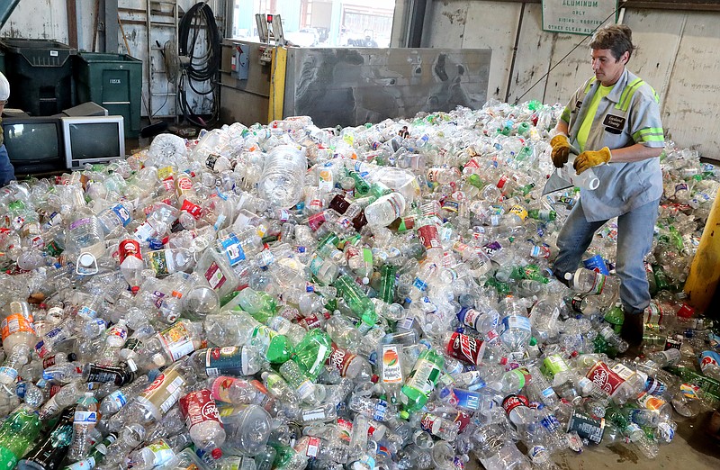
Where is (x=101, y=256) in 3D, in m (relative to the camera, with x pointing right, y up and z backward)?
(-1.31, -0.11, -2.75)

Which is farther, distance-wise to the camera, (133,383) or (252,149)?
(252,149)

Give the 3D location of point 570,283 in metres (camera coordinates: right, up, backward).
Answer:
(1.32, -0.30, -3.43)

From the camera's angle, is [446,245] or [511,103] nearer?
[446,245]

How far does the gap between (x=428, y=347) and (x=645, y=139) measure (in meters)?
1.51

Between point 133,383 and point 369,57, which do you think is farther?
point 369,57

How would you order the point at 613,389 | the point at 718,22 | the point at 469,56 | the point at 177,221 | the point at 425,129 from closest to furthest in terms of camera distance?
1. the point at 613,389
2. the point at 177,221
3. the point at 425,129
4. the point at 718,22
5. the point at 469,56

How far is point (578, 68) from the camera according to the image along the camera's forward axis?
307 inches

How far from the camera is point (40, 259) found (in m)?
2.85

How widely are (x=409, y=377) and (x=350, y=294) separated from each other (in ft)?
1.82

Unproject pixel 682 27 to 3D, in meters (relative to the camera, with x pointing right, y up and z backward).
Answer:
(3.93, 2.53, -6.64)

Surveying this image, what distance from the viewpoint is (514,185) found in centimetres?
423

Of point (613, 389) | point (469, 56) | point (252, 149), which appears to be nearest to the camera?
point (613, 389)

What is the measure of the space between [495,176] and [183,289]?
2.70 meters

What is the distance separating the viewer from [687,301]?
3686 millimetres

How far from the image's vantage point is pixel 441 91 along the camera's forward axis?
735cm

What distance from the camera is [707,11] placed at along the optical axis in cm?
635

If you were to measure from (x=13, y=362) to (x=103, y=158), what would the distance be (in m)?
3.28

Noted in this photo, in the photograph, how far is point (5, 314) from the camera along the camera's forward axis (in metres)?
2.49

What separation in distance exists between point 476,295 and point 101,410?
188cm

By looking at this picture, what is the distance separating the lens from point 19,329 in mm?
2277

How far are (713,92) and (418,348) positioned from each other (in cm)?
605

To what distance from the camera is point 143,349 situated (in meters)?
2.22
